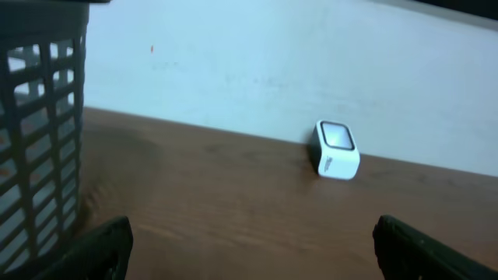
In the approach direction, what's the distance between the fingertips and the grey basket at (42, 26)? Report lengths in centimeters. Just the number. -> 11.3
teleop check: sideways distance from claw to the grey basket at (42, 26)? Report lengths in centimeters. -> left by 13.9
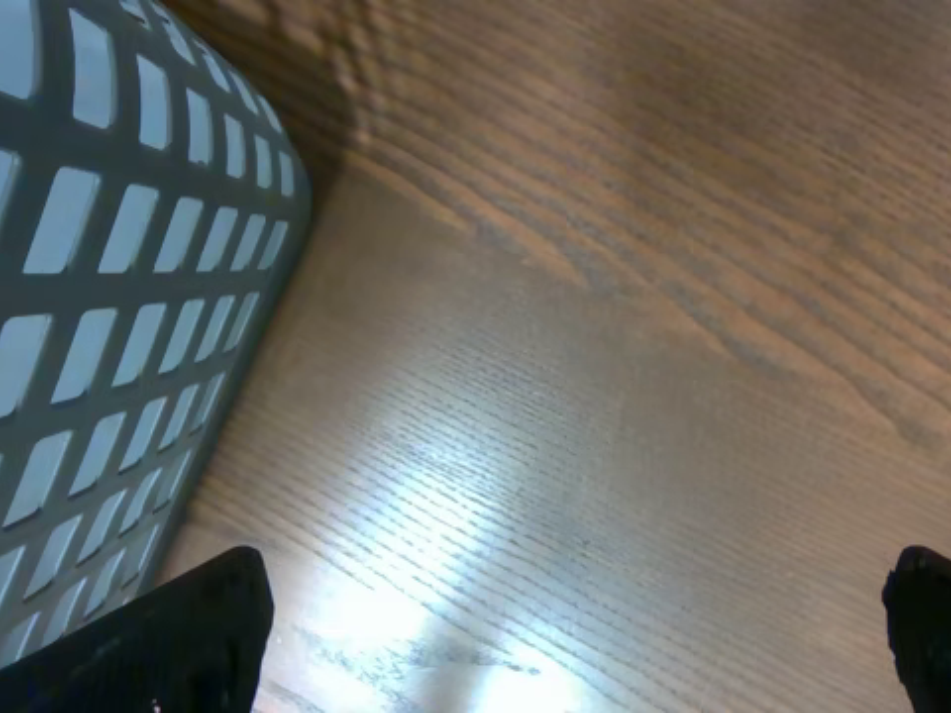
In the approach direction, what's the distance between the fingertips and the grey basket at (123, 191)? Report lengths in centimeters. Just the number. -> 8.4
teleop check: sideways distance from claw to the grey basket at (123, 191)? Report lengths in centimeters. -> left by 10.7
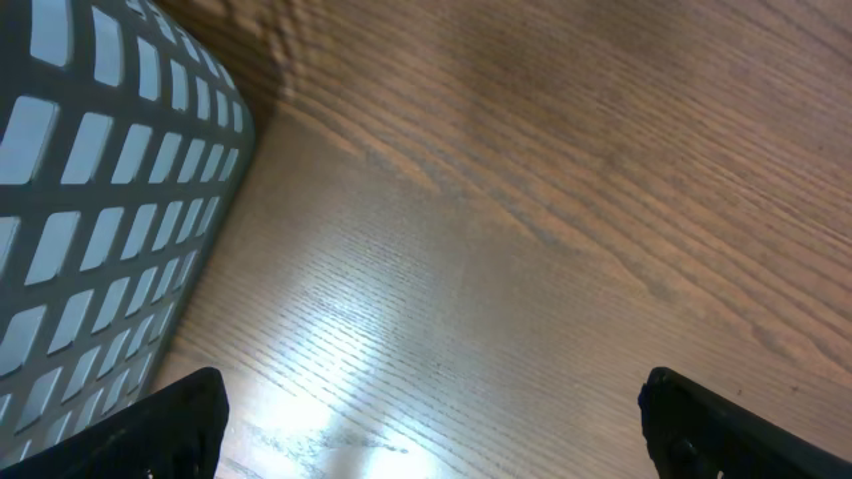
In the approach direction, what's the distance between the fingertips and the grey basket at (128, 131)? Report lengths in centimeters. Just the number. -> 8.4
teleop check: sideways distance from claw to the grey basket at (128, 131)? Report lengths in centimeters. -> left by 10.8
